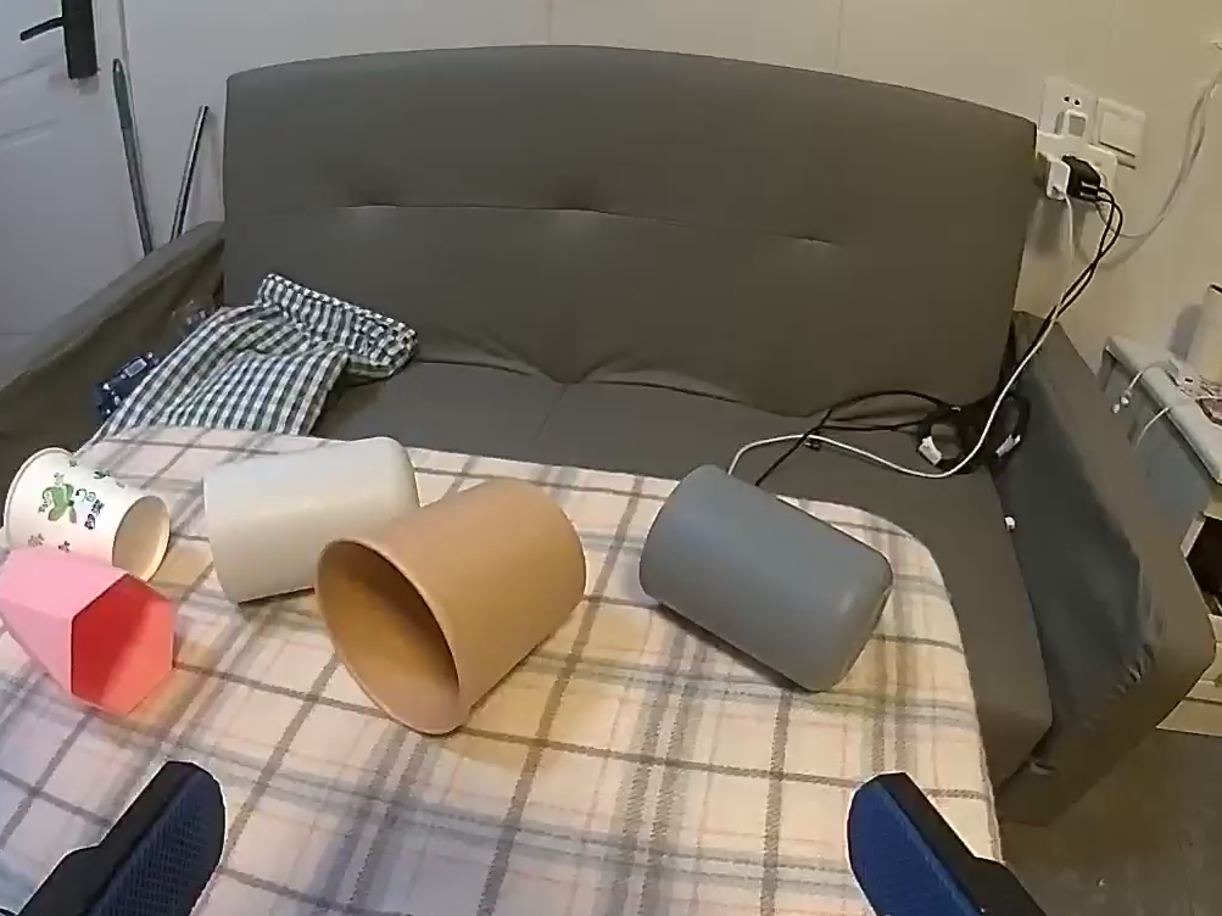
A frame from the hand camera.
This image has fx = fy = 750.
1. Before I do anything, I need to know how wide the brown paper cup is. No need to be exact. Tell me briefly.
I'd estimate 7 centimeters.
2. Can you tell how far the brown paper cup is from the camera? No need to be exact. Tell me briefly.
The camera is 26 centimeters from the brown paper cup.
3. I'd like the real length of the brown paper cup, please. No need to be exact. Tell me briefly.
12 centimeters end to end.
